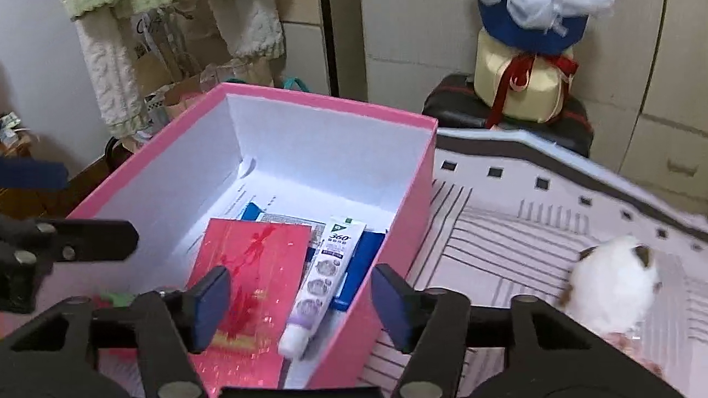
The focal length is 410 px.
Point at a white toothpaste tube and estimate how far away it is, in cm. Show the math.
Location: (330, 261)
Edge pixels: (303, 280), (334, 294)
Span in the image = sqrt((334 - 303)^2 + (294 - 280)^2) = 34 px
Real span ≈ 2.4 cm
Depth = focal length * real span / span in the image = 410 * 2.4 / 34 = 28.9 cm
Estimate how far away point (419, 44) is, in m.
0.896
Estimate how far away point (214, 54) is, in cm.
133.0
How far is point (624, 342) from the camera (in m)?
0.186
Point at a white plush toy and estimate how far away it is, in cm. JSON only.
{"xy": [614, 285], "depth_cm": 20.8}
